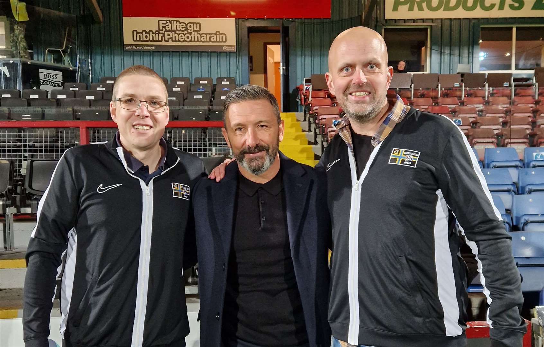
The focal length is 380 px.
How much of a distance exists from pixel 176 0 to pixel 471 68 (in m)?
8.17

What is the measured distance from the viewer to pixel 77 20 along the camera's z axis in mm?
10305

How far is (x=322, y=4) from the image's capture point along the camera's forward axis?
1008 cm

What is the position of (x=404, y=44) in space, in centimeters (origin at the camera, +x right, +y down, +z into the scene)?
(373, -364, 1076)

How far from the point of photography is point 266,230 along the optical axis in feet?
4.88

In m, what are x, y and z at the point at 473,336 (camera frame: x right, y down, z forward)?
(1.10, 0.89, 2.08)

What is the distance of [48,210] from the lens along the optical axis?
53.9 inches

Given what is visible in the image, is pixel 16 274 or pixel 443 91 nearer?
pixel 16 274

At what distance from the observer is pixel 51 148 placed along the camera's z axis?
142 inches

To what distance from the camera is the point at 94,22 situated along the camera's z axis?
1046 centimetres

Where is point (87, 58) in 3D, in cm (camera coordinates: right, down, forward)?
(-506, -315, 1048)

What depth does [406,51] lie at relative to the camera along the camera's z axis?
10.8 m

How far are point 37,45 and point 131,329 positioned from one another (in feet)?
33.4

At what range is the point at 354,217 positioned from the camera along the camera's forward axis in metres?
1.33

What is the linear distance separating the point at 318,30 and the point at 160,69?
179 inches

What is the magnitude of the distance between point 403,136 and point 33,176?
3133mm

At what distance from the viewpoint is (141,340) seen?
4.54 feet

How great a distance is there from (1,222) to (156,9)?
7.85 metres

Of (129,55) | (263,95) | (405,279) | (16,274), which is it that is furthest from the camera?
(129,55)

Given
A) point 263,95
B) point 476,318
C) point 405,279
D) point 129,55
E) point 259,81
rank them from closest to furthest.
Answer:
point 405,279 → point 263,95 → point 476,318 → point 129,55 → point 259,81

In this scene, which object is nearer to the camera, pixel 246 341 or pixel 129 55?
pixel 246 341

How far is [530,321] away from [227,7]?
990 centimetres

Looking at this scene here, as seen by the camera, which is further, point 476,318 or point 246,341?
point 476,318
